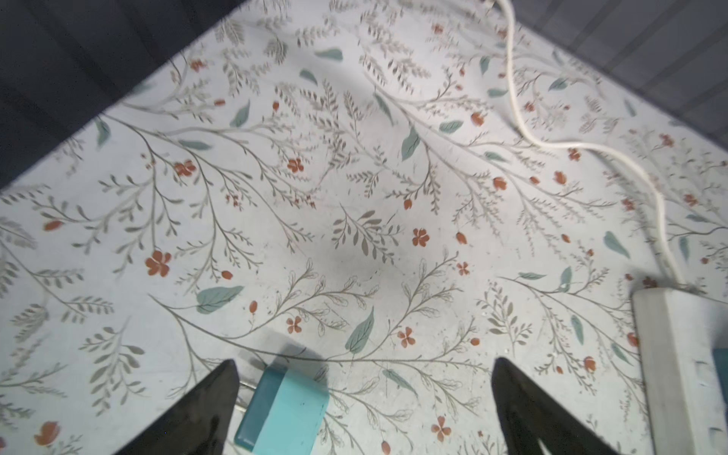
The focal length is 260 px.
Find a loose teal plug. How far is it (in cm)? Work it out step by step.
Position in the image: (283, 410)
Edge pixels: (250, 402), (319, 430)
Size in pixels = sqrt((319 - 250)^2 + (430 - 402)^2) = 74 px
Real size ≈ 4.4 cm
Depth = focal length * real size / size in pixels = 260 * 4.4 / 74 = 15.5 cm
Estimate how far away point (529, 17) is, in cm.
37.3
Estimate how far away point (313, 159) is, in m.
0.237
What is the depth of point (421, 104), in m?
0.277
